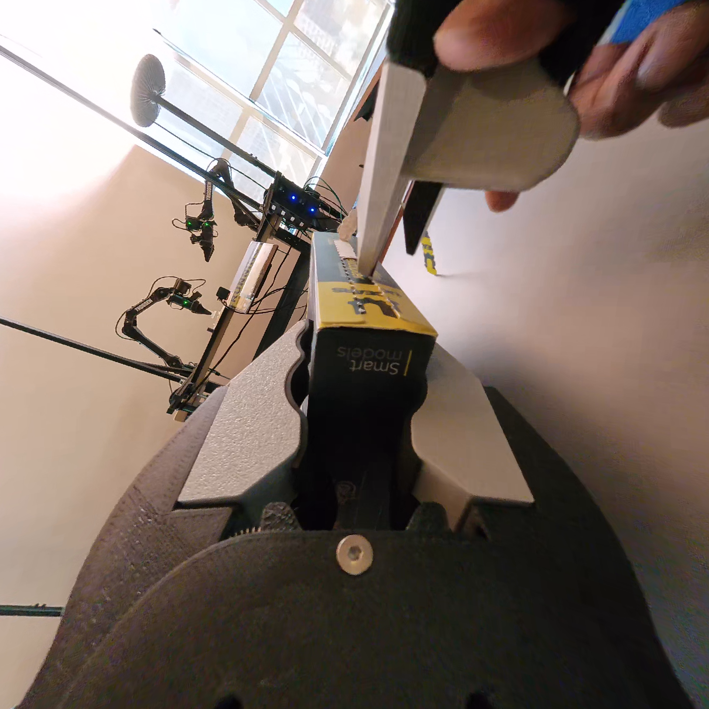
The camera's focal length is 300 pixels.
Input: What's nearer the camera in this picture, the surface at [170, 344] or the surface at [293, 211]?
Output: surface at [293, 211]
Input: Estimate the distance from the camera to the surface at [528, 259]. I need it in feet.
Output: 0.6
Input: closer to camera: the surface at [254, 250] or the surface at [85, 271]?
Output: surface at [254, 250]
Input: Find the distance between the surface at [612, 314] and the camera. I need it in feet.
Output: 0.4
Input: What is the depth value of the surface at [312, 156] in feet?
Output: 8.5
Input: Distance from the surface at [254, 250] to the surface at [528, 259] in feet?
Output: 4.3
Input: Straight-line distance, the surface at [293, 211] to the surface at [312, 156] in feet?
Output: 5.8
